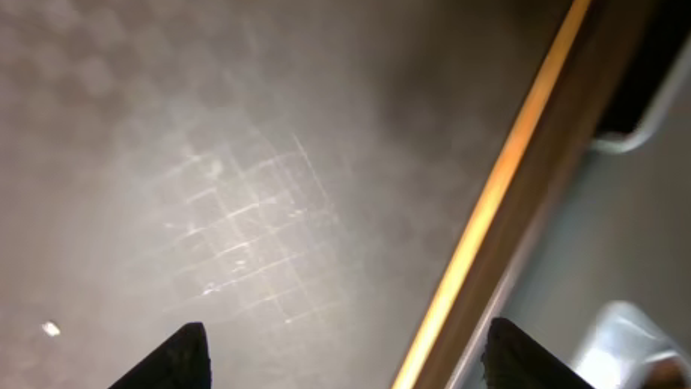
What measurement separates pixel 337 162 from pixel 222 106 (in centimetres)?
4.7

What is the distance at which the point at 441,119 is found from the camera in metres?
0.171

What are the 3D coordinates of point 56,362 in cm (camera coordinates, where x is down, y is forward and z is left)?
(7.3, 21.5, 12.6)

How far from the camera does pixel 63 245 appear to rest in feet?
0.651

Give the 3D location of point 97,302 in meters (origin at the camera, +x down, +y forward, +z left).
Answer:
(0.045, 0.205, 0.103)

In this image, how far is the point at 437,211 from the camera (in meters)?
0.181

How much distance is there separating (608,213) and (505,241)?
0.117 feet

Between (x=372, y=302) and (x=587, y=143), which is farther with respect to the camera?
(x=372, y=302)

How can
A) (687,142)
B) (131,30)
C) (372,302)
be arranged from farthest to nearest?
(372,302), (131,30), (687,142)

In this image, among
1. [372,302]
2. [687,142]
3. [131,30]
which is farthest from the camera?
[372,302]

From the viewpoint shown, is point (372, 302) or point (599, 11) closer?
point (599, 11)

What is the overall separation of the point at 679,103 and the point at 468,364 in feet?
0.376

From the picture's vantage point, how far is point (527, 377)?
3.14 inches

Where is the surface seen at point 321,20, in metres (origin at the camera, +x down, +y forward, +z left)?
(-0.059, 0.165, 0.008)

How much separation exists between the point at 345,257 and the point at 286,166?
41 mm

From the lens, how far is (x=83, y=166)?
0.617 feet

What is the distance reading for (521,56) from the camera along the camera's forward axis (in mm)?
163

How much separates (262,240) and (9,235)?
0.105 m

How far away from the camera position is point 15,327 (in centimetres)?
21.2

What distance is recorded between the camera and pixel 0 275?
205 millimetres

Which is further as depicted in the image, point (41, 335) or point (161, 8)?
point (41, 335)

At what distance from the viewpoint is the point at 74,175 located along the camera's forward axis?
0.622 feet

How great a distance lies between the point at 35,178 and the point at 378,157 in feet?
0.441
